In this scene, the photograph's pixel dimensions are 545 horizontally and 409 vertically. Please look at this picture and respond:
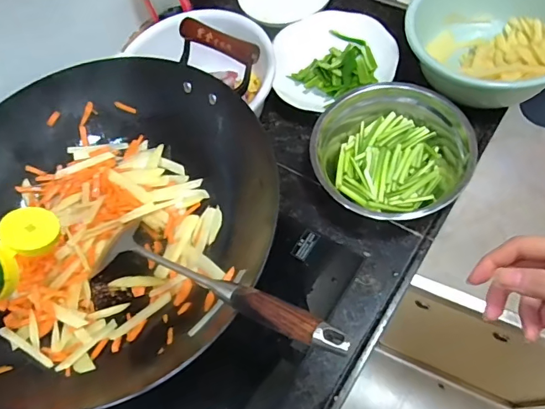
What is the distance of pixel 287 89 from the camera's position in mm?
724

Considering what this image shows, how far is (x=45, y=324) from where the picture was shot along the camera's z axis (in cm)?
50.1

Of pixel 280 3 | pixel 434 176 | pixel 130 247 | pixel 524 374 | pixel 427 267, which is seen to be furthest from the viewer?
pixel 427 267

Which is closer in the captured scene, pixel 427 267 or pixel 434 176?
pixel 434 176

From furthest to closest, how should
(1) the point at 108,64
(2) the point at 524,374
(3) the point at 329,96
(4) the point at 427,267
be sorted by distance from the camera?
(4) the point at 427,267, (2) the point at 524,374, (3) the point at 329,96, (1) the point at 108,64

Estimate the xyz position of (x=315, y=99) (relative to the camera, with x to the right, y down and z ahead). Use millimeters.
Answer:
(70, -169, 709)

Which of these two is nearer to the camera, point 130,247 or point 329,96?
point 130,247

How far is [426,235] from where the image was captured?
1.963ft

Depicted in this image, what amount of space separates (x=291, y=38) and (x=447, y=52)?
26.4 cm

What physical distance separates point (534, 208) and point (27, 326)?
147.6cm

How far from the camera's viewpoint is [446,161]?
2.113 ft

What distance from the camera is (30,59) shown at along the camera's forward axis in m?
0.63

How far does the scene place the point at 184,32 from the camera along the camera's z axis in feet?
1.83

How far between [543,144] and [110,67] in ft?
4.85

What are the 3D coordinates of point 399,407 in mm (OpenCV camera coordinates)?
(347, 556, 1194)

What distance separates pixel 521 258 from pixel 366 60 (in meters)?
0.50

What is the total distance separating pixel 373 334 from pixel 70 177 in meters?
0.45

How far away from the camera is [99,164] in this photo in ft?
2.00

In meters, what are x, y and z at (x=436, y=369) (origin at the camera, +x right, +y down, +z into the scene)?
(0.436, 0.439, 1.161)

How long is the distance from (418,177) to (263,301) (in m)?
0.34

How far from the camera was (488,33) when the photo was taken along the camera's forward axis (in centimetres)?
73.8

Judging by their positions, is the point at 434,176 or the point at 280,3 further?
the point at 280,3

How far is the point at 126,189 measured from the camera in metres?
0.58
